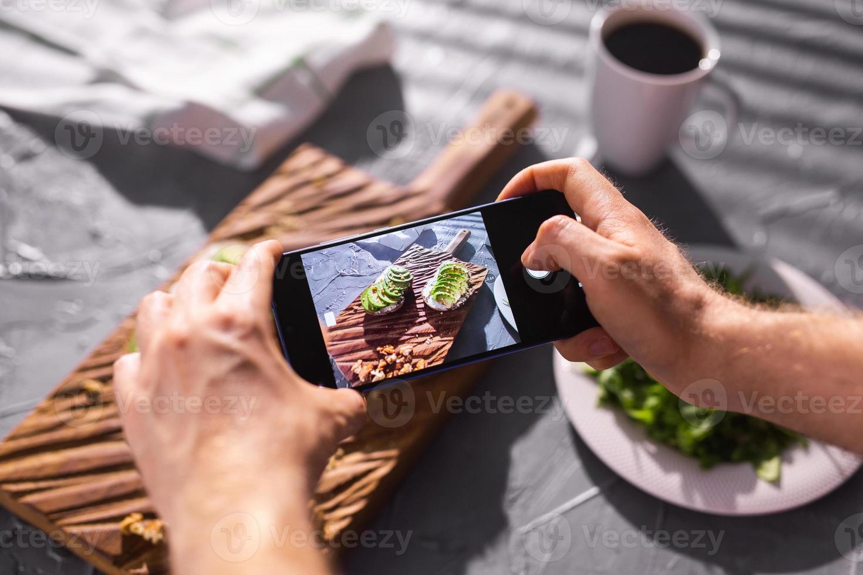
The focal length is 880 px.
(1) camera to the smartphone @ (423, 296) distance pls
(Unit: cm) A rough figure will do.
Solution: 42 cm from the camera.
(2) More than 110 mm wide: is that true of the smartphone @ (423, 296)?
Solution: no
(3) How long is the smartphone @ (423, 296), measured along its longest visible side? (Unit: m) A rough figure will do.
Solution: 0.14 m, roughly.
